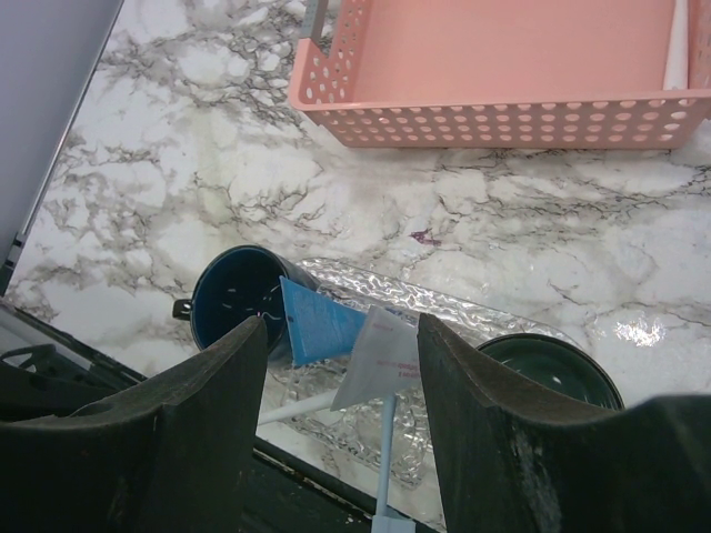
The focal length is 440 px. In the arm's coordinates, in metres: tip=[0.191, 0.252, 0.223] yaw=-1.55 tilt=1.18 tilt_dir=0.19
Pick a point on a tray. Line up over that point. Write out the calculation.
Tray: pixel (448, 72)
Going straight down, the gripper lands at: (409, 347)
Gap right in the picture ≈ 0.014 m
Gap up in the picture ≈ 0.251 m
Picture right, in the arm's axes = (cos(yaw), sin(yaw)) = (cos(-1.55), sin(-1.55)) = (0.021, -1.000)
Picture up, in the arm's axes = (-sin(yaw), cos(yaw)) = (1.000, 0.021)
Move = gap right * picture right + gap up * picture up = 0.014 * (0.021, -1.000) + 0.251 * (1.000, 0.021) = (0.251, -0.009) m
Target = tip + move = (0.191, 0.252) + (0.251, -0.009) = (0.442, 0.243) m
Distance to move = sqrt(0.251^2 + (-0.009)^2) = 0.251 m
Lined up to begin with (within 0.02 m)? 0.251 >= 0.02, so no
